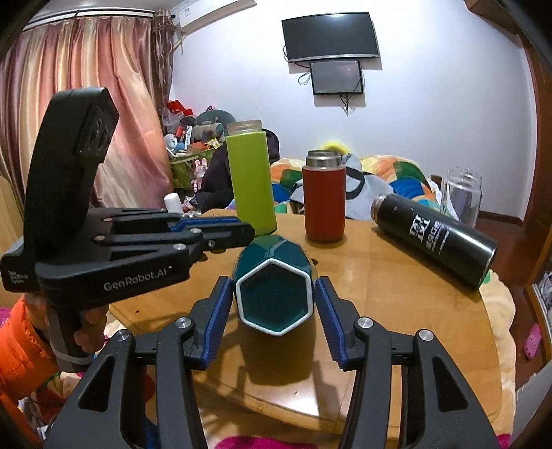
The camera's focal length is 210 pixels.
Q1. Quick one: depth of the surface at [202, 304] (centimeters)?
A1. The range from the camera to the surface at [202, 304] is 9 centimetres.

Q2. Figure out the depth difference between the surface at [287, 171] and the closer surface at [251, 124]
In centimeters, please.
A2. The surface at [287, 171] sits deeper in the scene than the surface at [251, 124], by 62 centimetres.

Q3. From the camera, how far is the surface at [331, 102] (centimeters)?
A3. The z-distance from the camera to the surface at [331, 102] is 145 centimetres.

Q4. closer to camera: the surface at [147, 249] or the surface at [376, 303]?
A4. From the camera's viewpoint, the closer of the surface at [147, 249] and the surface at [376, 303] is the surface at [147, 249].

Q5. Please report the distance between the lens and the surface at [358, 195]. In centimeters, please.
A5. Seen from the camera, the surface at [358, 195] lies at a depth of 54 centimetres.

